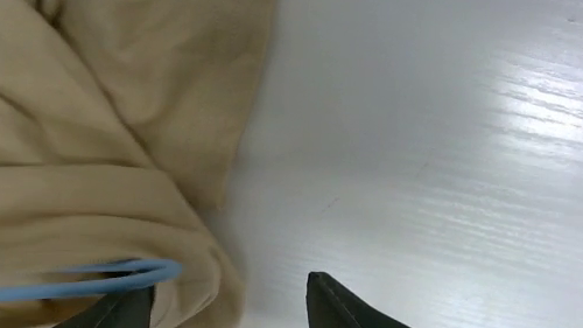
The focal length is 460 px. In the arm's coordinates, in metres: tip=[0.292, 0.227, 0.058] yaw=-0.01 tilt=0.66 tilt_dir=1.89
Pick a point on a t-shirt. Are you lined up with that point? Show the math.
T-shirt: at (30, 149)
Going straight down, the gripper lands at: (266, 222)
Error right in the picture: about -0.100 m
Error up in the picture: about 0.036 m
Picture right, in the arm's axes = (cos(yaw), sin(yaw)) = (cos(-0.01), sin(-0.01)) = (1.000, -0.010)
Picture up, in the arm's axes = (-sin(yaw), cos(yaw)) = (0.010, 1.000)
Move = error right * picture right + error up * picture up = -0.100 * (1.000, -0.010) + 0.036 * (0.010, 1.000) = (-0.100, 0.037) m
Target = tip + move = (0.292, 0.227) + (-0.100, 0.037) = (0.192, 0.264) m
Length of the move = sqrt((-0.100)^2 + 0.037^2) = 0.107 m
Lined up (within 0.02 m)? 0.107 >= 0.02, so no
